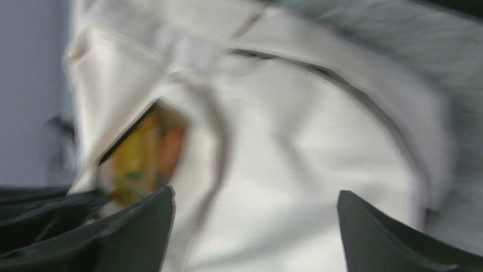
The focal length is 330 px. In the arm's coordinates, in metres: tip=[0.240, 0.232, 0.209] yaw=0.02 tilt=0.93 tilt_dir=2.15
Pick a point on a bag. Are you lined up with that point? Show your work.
Bag: at (296, 201)
Where the gripper would land if it went straight down: (339, 166)
Offset right in the picture: about -0.037 m
Offset up in the picture: about -0.031 m
Picture right, in the arm's axes = (cos(yaw), sin(yaw)) = (cos(0.02), sin(0.02)) = (1.000, 0.020)
Picture up, in the arm's axes = (-sin(yaw), cos(yaw)) = (-0.020, 1.000)
Move = offset right * picture right + offset up * picture up = -0.037 * (1.000, 0.020) + (-0.031) * (-0.020, 1.000) = (-0.036, -0.032) m
New position = tip + move = (0.240, 0.232) + (-0.036, -0.032) = (0.204, 0.200) m
Distance to move = sqrt((-0.036)^2 + (-0.032)^2) = 0.048 m
Lined up (within 0.02 m)? 0.048 >= 0.02, so no
